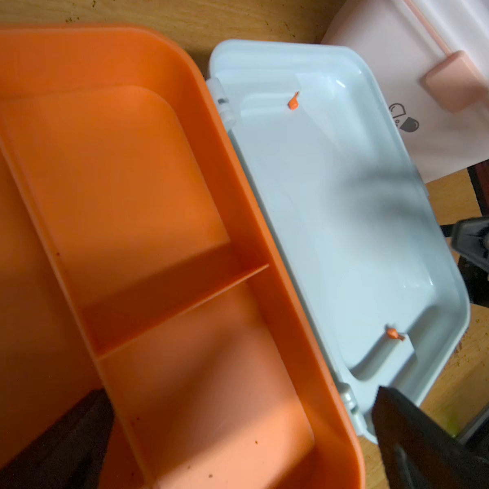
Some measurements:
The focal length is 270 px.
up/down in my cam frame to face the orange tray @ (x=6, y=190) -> Up
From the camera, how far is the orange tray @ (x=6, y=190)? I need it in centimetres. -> 10.3 centimetres
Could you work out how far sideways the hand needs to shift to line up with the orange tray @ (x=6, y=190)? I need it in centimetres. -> Left by 8.7 centimetres
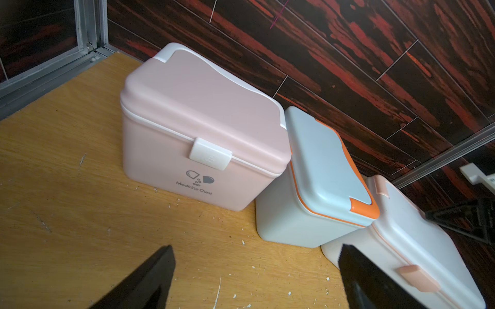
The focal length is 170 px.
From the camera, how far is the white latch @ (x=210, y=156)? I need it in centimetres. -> 21.0 centimetres
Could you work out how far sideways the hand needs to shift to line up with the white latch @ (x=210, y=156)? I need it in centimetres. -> Left by 5.2 centimetres
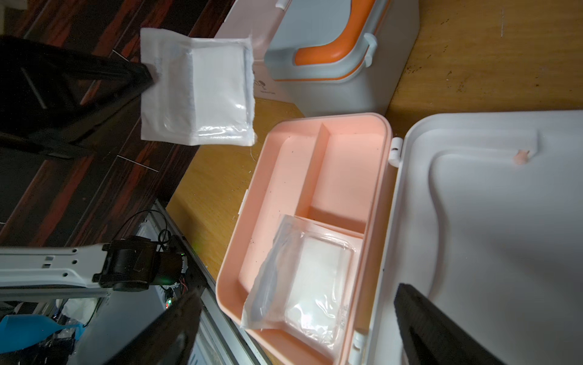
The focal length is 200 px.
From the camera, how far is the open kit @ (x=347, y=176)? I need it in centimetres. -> 22.0 centimetres
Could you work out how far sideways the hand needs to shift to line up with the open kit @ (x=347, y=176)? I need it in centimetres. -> Right by 5.5 centimetres
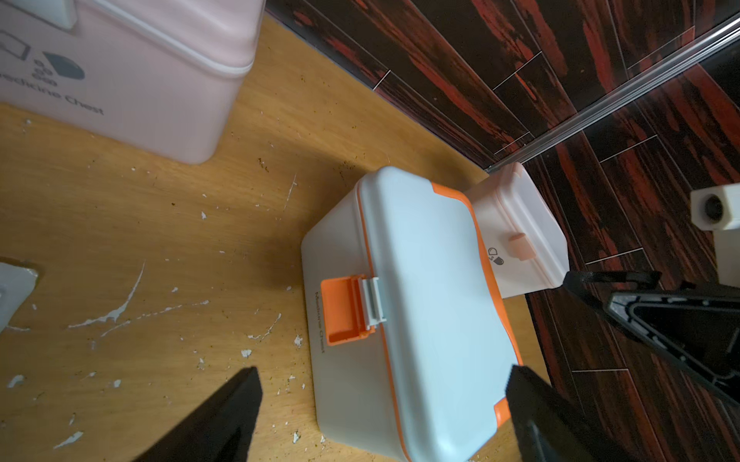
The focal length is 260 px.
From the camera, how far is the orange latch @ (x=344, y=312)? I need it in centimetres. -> 20.1 centimetres
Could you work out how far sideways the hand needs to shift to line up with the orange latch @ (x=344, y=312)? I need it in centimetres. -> Left by 2.7 centimetres
